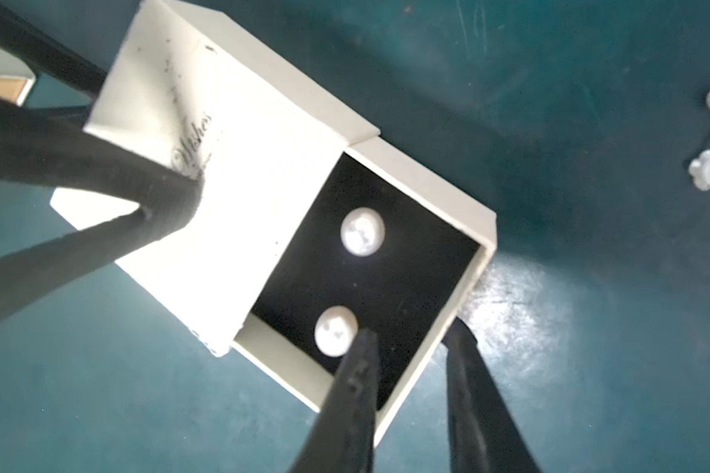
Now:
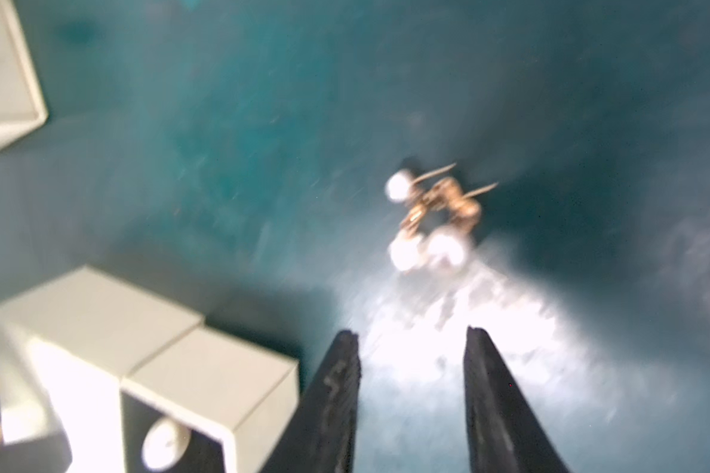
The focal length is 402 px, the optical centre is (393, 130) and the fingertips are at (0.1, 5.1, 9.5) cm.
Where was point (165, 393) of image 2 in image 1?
[399, 178]
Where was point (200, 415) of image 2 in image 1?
[448, 214]
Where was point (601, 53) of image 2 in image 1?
out of view
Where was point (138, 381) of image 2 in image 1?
[363, 155]
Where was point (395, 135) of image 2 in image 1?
out of view
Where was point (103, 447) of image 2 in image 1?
[277, 209]
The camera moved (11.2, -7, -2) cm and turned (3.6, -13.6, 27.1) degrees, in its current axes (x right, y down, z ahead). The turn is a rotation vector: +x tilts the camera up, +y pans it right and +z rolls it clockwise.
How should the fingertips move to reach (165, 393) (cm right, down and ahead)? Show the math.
Same point in image 1: (399, 178)
Lens distortion: small
Corrected for the turn = (399, 178) rotated by (-3.6, 13.6, -27.1) degrees = (522, 174)
Shift in x = 522 - 165 = 357 px
Pixels from centre = 522 - 393 = 129 px
Depth = (focal length · move right - pixels from centre · move ahead) / shift = (402 · 11.2 - 129 · (-2)) / 357 = (4502.4 - (-258)) / 357 = 4760.4 / 357 = 13.3 cm
Right of the camera ≈ -7.6 cm
Down from the camera ≈ 8.1 cm
Offset = (right, down, depth) - fingertips = (-7.6, 8.1, 13.3) - (0.1, 5.1, 9.5) = (-7.7, 3.0, 3.8) cm
Would the fingertips close on that exact spot? no
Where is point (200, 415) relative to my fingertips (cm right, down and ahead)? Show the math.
Same point in image 1: (448, 214)
Lens distortion: small
Corrected for the turn = (448, 214) rotated by (-3.6, 13.6, -27.1) degrees = (591, 186)
Shift in x = 591 - 200 = 391 px
Pixels from centre = 591 - 393 = 198 px
Depth = (focal length · move right - pixels from centre · move ahead) / shift = (402 · 11.2 - 198 · (-2)) / 391 = (4502.4 - (-396)) / 391 = 4898.4 / 391 = 12.5 cm
Right of the camera ≈ -6.0 cm
Down from the camera ≈ 8.3 cm
Offset = (right, down, depth) - fingertips = (-6.0, 8.3, 12.5) - (0.1, 5.1, 9.5) = (-6.1, 3.2, 3.0) cm
Would the fingertips close on that exact spot? no
